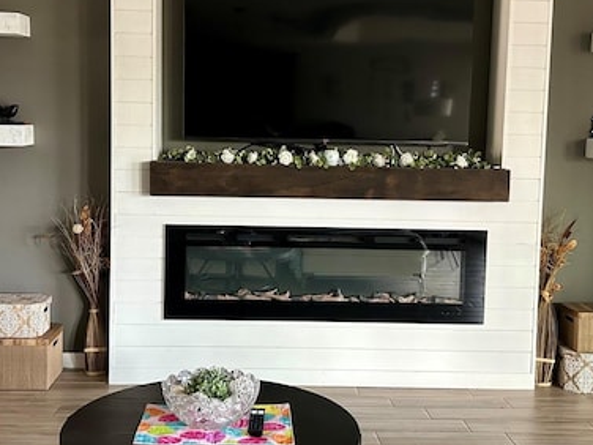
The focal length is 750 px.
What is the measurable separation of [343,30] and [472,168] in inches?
38.8

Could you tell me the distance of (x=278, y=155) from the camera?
154 inches

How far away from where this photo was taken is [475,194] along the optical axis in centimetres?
392

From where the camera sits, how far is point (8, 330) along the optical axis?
383 centimetres

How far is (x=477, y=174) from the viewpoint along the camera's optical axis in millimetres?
3898

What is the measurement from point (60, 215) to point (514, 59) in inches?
101

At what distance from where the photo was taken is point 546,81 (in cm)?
391

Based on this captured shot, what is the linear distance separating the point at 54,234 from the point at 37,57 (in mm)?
963

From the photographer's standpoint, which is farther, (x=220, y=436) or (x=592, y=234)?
(x=592, y=234)

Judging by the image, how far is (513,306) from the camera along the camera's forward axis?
4051 millimetres

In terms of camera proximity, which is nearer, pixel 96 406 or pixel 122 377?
pixel 96 406

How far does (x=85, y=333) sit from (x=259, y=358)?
990mm

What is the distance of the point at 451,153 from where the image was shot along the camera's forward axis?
13.2 feet

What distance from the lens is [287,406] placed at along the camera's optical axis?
250cm

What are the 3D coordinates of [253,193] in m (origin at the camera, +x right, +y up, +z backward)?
(-0.22, 0.15, -3.86)

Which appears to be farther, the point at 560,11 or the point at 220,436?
the point at 560,11

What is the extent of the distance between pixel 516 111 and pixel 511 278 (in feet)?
2.88

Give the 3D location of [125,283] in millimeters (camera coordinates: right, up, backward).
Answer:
(-893, -315, -3934)

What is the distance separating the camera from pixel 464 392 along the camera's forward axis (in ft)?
13.2

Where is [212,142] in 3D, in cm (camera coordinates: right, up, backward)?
(-46, 44, -412)

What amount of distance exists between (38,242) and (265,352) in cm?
139
